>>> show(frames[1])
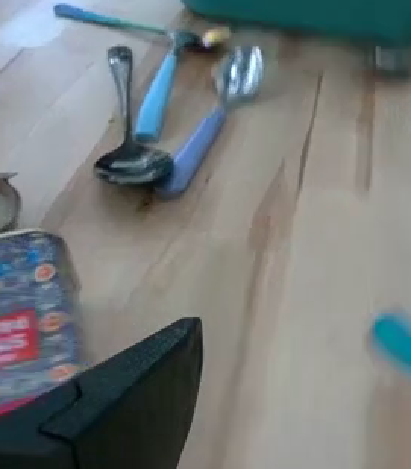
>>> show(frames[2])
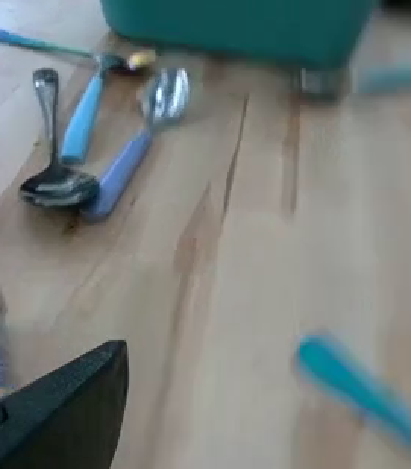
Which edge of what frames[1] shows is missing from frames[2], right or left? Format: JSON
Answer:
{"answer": "left"}
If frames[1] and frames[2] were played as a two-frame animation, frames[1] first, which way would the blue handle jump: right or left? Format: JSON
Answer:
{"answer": "left"}
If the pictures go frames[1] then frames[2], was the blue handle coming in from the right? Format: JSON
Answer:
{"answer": "yes"}
